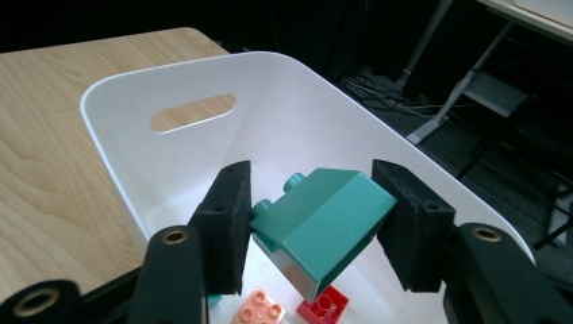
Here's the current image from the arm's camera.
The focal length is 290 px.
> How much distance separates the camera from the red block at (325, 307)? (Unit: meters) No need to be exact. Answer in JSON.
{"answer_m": 0.25}
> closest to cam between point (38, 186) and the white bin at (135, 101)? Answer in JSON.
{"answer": "white bin at (135, 101)"}
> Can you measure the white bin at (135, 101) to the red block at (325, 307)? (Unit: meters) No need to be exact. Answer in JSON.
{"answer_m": 0.22}
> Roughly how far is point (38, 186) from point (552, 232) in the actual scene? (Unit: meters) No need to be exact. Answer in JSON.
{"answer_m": 1.75}
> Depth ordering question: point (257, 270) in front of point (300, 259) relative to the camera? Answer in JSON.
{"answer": false}
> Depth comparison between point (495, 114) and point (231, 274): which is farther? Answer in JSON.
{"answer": "point (495, 114)"}
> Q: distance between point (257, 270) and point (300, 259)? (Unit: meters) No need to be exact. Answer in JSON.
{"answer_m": 0.22}
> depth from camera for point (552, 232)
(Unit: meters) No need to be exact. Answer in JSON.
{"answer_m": 1.28}
